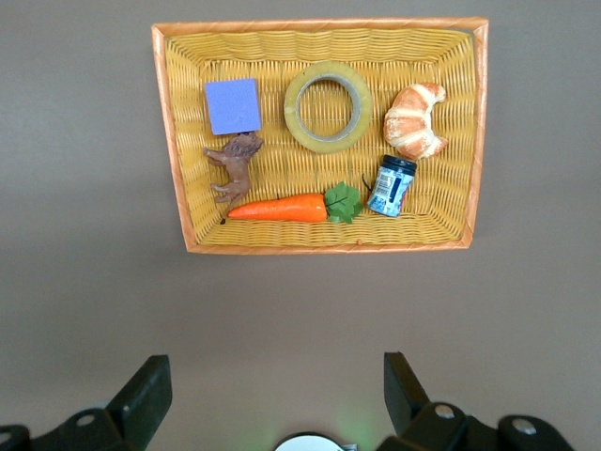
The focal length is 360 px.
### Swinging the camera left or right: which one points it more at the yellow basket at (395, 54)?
Right

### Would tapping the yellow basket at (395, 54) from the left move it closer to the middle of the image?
No

